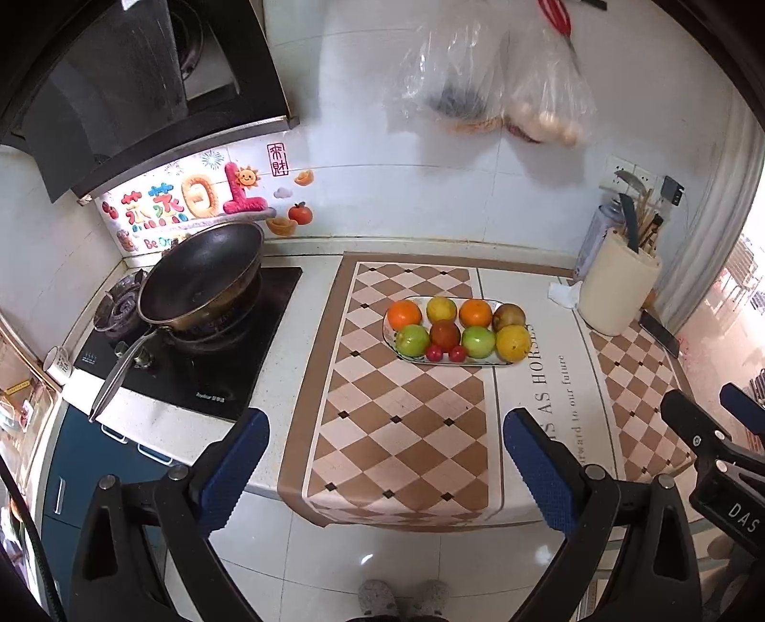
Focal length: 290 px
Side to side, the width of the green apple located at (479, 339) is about 2.3 in.
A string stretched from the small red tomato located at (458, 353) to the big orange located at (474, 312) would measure 3.7 in.
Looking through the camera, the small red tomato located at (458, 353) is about 18.6 in away.
